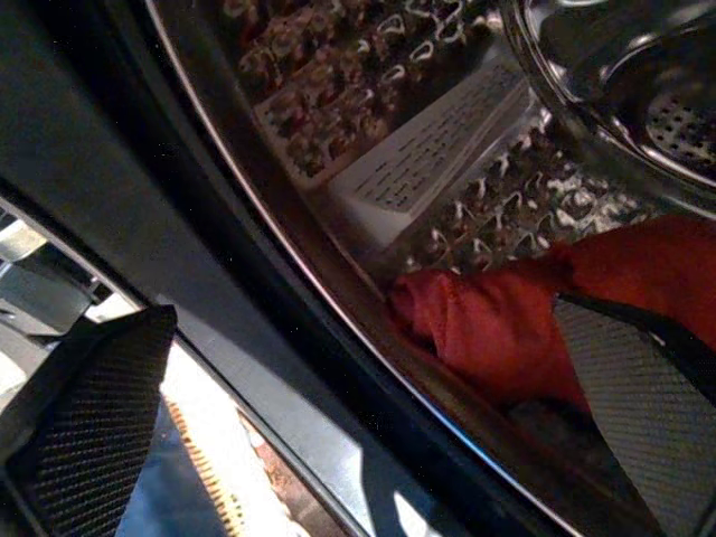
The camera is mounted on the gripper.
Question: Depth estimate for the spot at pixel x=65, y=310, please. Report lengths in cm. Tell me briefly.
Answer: Looking through the camera, the spot at pixel x=65, y=310 is about 24 centimeters away.

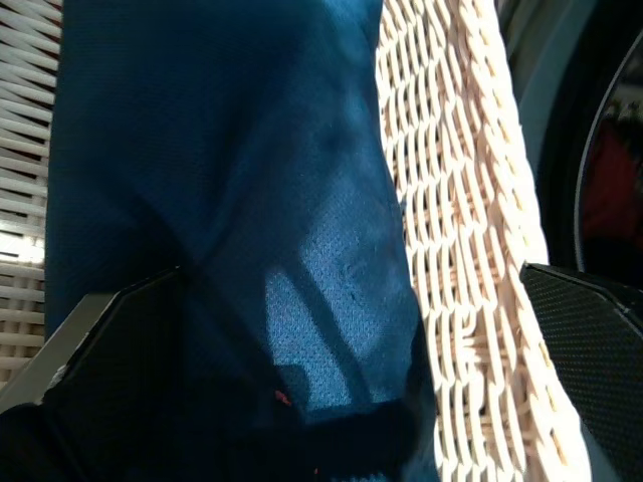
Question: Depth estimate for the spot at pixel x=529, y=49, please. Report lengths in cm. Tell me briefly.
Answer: Looking through the camera, the spot at pixel x=529, y=49 is about 17 centimeters away.

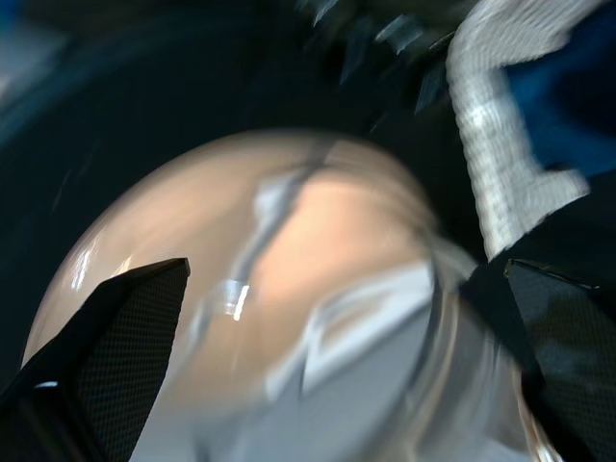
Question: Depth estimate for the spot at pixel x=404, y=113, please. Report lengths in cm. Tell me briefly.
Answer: Looking through the camera, the spot at pixel x=404, y=113 is about 24 centimeters away.

